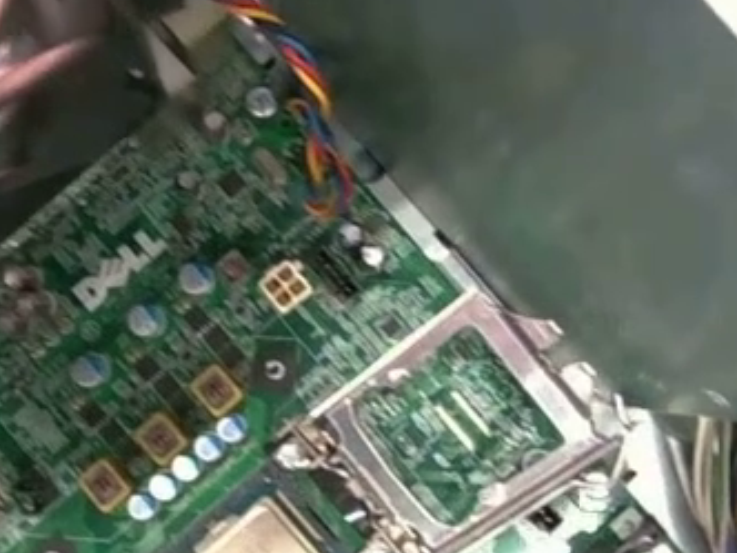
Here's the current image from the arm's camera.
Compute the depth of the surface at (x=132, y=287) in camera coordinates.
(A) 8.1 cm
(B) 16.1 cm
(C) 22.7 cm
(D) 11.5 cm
(C) 22.7 cm
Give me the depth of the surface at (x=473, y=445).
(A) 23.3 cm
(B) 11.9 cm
(A) 23.3 cm
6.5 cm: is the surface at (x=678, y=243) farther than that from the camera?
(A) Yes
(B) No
(A) Yes
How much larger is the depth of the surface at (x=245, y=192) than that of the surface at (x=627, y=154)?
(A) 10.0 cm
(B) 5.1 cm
(A) 10.0 cm
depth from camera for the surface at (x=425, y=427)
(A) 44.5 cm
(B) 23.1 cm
(B) 23.1 cm
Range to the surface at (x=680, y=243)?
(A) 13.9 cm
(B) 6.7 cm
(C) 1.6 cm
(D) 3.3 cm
(A) 13.9 cm
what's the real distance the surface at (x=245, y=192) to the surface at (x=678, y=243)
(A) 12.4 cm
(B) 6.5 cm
(A) 12.4 cm
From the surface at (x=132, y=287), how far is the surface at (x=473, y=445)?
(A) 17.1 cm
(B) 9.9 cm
(B) 9.9 cm
